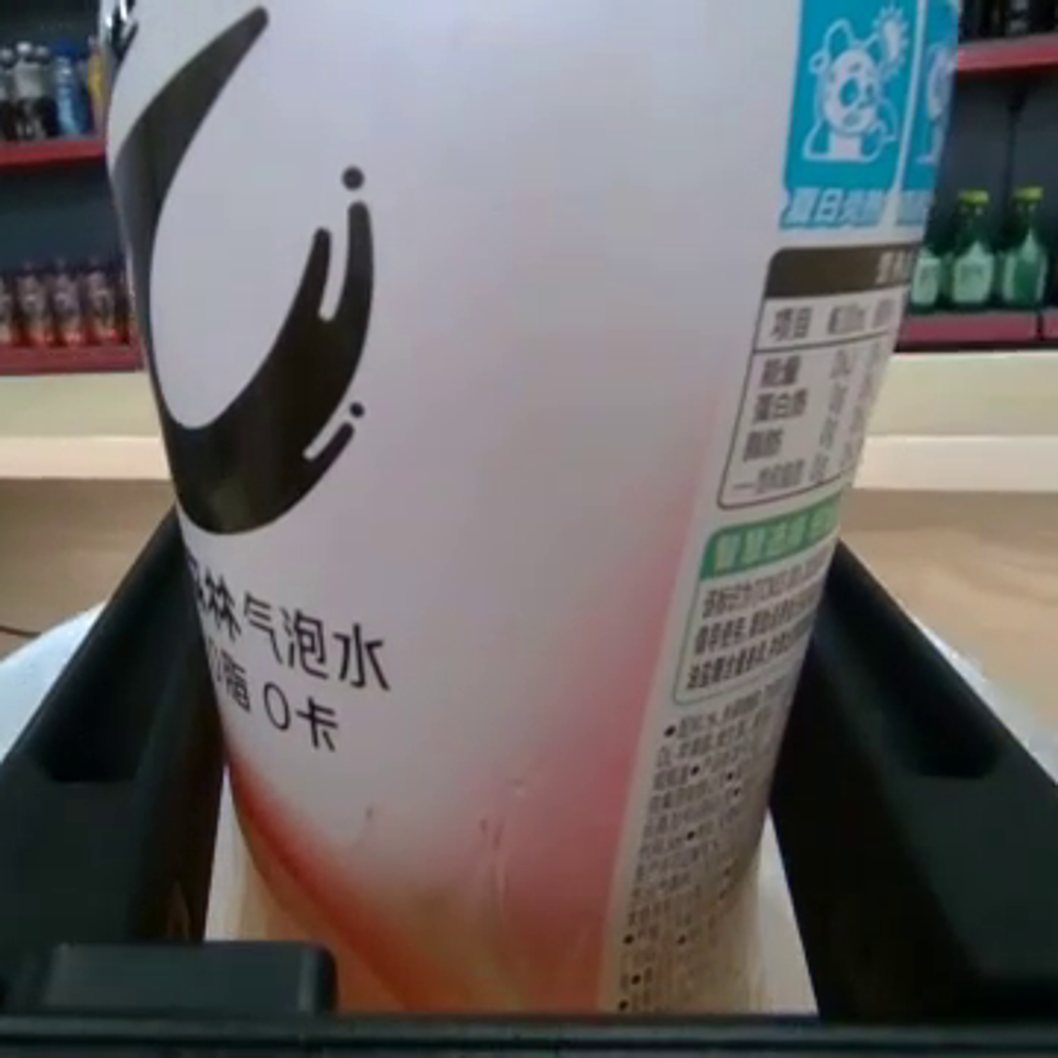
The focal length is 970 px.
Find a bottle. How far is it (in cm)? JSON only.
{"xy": [1021, 245], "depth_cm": 156.8}
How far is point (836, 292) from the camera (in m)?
0.063
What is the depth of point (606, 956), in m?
0.087
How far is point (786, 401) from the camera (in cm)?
6.5
